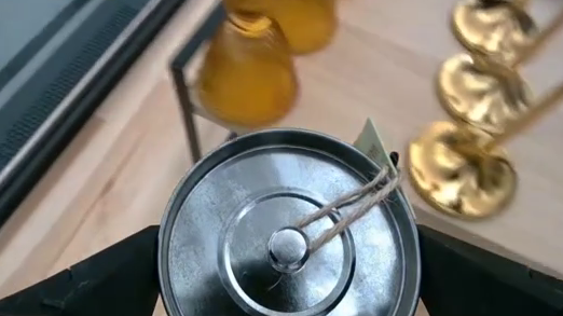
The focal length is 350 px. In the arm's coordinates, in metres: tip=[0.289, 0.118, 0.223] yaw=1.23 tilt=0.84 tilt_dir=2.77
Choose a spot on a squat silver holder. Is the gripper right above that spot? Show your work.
Squat silver holder: at (287, 250)
Going straight down, the gripper lands at: (289, 244)
Gap right in the image: about -0.002 m
Gap up in the image: about -0.006 m
Image right, in the arm's axes = (cos(yaw), sin(yaw)) = (cos(1.23), sin(1.23)) = (0.334, 0.942)
Image up, in the arm's axes = (-sin(yaw), cos(yaw)) = (-0.942, 0.334)
Move = gap right * image right + gap up * image up = -0.002 * (0.334, 0.942) + (-0.006) * (-0.942, 0.334) = (0.005, -0.004) m
New position = tip + move = (0.289, 0.118) + (0.005, -0.004) = (0.294, 0.114) m
Distance to move = sqrt(0.005^2 + (-0.004)^2) = 0.006 m
Lined up (within 0.02 m)? 0.006 < 0.02, so yes
